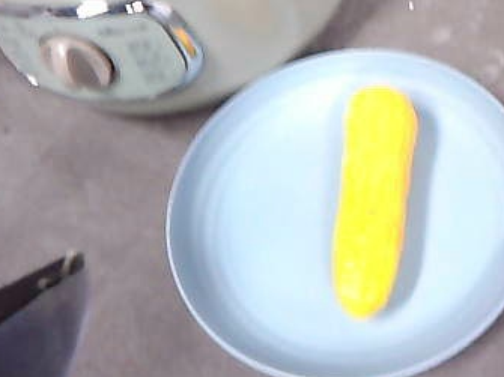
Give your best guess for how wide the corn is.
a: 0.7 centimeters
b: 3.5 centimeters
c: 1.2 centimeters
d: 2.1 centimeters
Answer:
b
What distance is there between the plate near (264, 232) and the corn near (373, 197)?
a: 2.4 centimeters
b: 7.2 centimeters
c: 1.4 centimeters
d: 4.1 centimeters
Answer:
b
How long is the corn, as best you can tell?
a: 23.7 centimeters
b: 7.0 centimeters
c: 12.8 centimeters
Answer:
c
